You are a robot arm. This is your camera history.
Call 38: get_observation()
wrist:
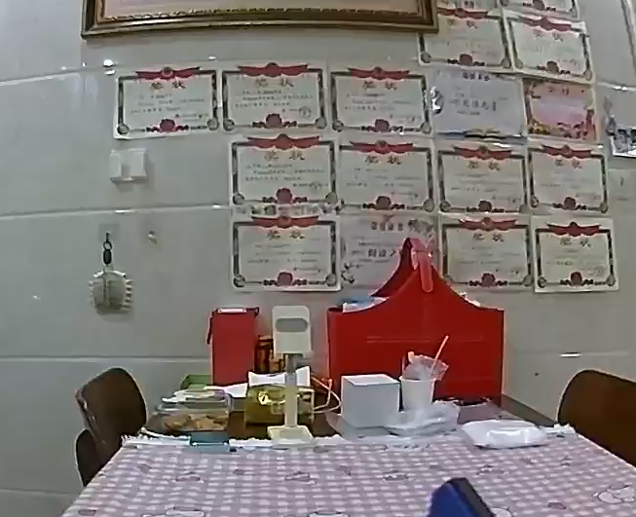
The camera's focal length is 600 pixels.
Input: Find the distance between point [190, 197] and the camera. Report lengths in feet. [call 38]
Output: It's roughly 5.1 ft from the lens.
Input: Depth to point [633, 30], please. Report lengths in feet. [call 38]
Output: 5.5 ft, roughly.
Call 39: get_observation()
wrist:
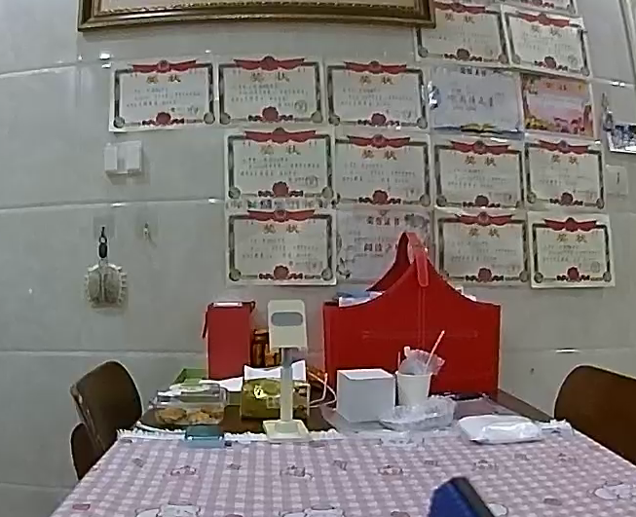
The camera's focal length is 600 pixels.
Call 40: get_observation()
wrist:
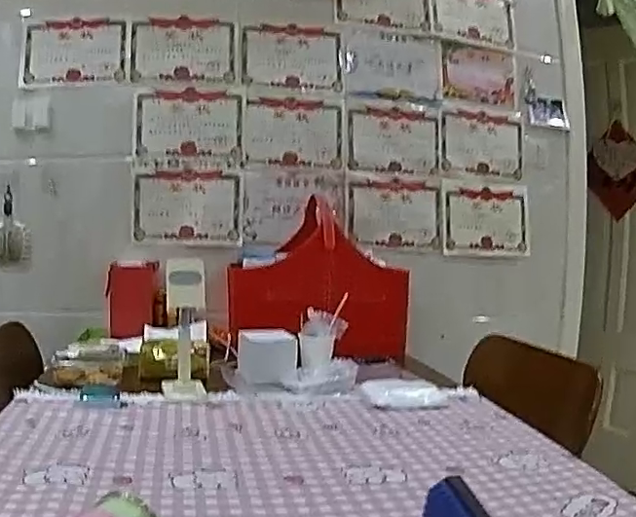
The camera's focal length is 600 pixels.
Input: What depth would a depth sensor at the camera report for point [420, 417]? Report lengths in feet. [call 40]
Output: Roughly 3.1 ft from the viewpoint.
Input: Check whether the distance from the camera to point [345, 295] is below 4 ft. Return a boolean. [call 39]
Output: false
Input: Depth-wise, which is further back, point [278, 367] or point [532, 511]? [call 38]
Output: Point [278, 367] is deeper.
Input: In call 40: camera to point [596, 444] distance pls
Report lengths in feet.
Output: Approximately 8.0 ft.
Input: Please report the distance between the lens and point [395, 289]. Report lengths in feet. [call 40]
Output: 4.6 ft from the camera.
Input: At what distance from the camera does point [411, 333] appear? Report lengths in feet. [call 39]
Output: It's about 4.5 ft away.
